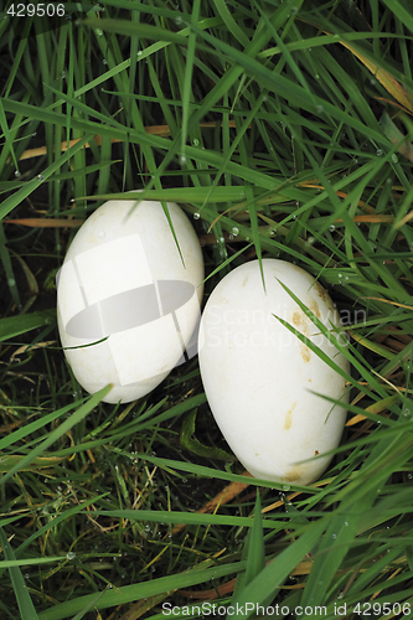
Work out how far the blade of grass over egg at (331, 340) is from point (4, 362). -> approximately 0.158 m
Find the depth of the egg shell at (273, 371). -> approximately 0.272 m
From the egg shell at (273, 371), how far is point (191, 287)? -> approximately 0.049 m
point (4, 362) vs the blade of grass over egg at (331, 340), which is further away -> point (4, 362)
